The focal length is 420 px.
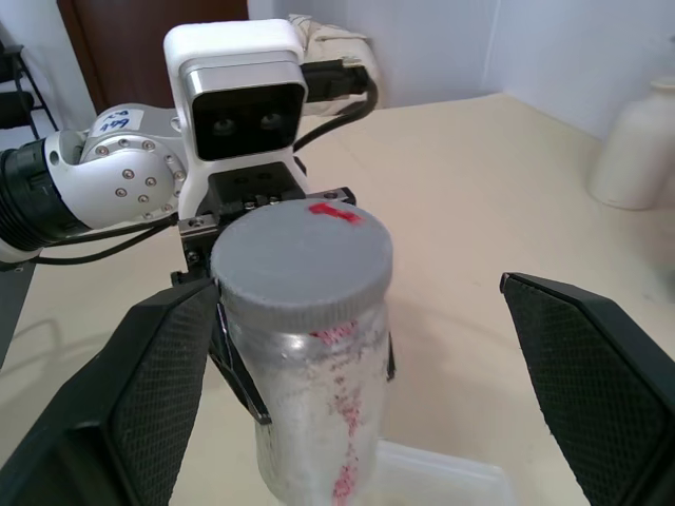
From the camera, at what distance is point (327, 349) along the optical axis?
4.19 inches

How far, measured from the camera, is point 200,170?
0.577 ft

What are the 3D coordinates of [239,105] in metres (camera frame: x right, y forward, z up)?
(-0.032, 0.146, 0.051)

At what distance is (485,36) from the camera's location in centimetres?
82.4

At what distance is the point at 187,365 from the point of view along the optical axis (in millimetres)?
81

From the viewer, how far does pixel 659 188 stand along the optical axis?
47.6 cm

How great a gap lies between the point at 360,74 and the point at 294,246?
0.092m

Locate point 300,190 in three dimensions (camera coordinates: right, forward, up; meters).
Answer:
(-0.013, 0.175, 0.025)

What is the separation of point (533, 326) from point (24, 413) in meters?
0.333

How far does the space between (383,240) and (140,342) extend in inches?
2.71

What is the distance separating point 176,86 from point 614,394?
0.146m

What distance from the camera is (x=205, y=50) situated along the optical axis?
13.5 centimetres

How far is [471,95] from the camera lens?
894mm

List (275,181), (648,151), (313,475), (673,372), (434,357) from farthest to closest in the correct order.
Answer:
1. (648,151)
2. (434,357)
3. (275,181)
4. (313,475)
5. (673,372)

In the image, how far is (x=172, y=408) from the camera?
0.241ft

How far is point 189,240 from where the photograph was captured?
0.166m

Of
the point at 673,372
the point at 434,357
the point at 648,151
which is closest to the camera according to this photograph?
the point at 673,372

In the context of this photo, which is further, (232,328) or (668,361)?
(232,328)

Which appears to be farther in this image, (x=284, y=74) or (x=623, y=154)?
(x=623, y=154)

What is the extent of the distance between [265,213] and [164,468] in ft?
0.257

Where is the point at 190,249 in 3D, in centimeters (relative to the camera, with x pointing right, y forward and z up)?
(-5.6, 16.7, 0.0)

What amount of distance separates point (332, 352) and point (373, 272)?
0.023 metres

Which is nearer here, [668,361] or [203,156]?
[668,361]
